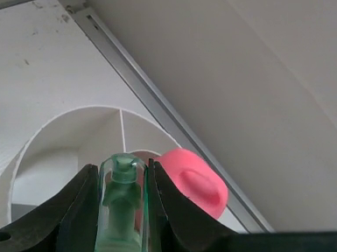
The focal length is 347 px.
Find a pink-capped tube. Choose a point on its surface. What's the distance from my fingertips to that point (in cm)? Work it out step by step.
Where the fingertips would meet: at (123, 169), depth ≈ 14.9 cm
Pink-capped tube: at (195, 179), depth ≈ 16.7 cm
Ahead = object depth - fingertip depth = 16.7 - 14.9 = 1.8 cm
Right of the fingertips ≈ 3.4 cm
Down from the fingertips ≈ 0.7 cm
Distance = √(ahead² + right² + down²) = √(1.8² + 3.4² + 0.7²) = 3.9 cm
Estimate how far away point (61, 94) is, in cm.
34.4
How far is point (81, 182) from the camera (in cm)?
11.7
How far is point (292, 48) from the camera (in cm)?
36.0
